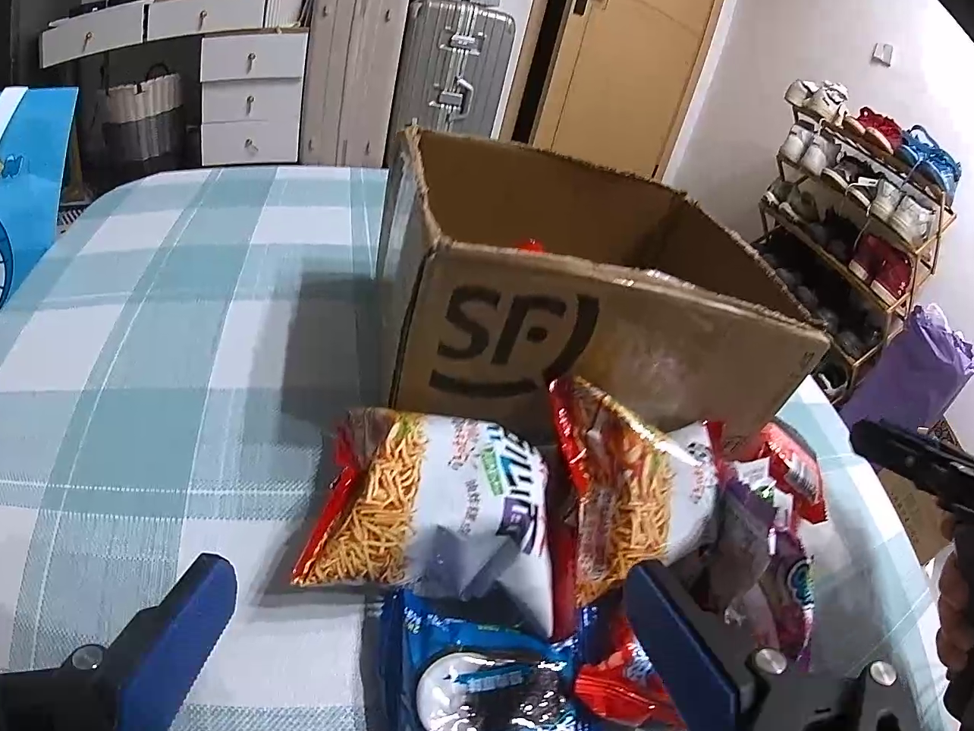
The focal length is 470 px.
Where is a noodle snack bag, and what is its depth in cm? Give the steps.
Pixel: (433, 508)
Edges: (331, 491), (545, 534)
Apparent size = √((545 − 331)² + (534 − 491)²) = 218 px
Real size ≈ 8.7 cm
Depth = focal length × real size / apparent size = 470 × 8.7 / 218 = 18.8 cm
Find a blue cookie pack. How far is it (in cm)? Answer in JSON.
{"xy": [471, 693], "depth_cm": 15.1}
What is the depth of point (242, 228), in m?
0.410
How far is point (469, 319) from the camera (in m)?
0.188
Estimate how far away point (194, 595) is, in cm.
8.5
